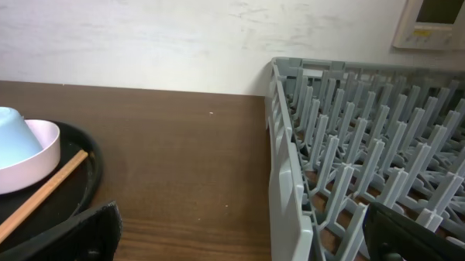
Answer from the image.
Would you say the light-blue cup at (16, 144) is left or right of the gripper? Pretty sure it's left.
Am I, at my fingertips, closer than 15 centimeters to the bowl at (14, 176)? no
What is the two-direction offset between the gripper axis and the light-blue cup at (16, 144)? Move 269 millimeters to the left and 79 millimeters down.
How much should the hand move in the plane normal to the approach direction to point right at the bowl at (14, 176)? To center the bowl at (14, 176) on the tool axis, the gripper moves 266 millimeters to the left and 111 millimeters down.
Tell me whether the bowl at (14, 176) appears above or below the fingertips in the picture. The bowl at (14, 176) appears above the fingertips in the picture.
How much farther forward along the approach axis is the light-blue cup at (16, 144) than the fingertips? Roughly 187 millimeters.
